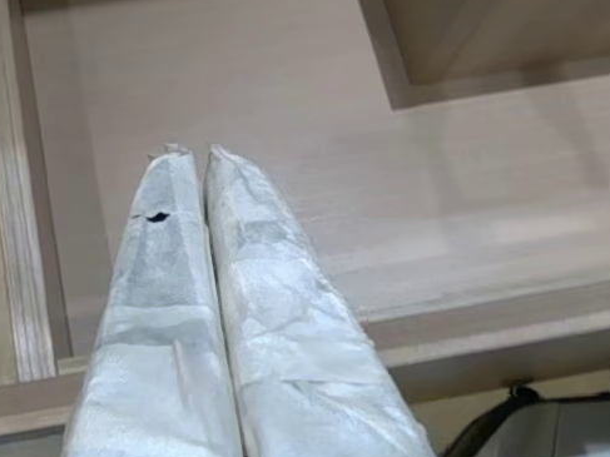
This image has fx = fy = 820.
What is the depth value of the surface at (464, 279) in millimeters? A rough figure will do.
Around 535 millimeters

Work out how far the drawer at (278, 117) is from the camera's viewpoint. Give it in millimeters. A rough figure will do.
Around 549 millimeters

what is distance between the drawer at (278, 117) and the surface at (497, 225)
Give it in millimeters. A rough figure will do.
Around 157 millimeters

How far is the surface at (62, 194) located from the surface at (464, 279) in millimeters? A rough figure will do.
Around 260 millimeters

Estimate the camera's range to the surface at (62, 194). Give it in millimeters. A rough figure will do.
Around 503 millimeters

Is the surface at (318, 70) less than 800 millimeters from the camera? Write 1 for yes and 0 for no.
1

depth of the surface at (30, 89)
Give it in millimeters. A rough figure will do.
Around 480 millimeters

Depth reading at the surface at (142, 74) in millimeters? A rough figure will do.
Around 541 millimeters

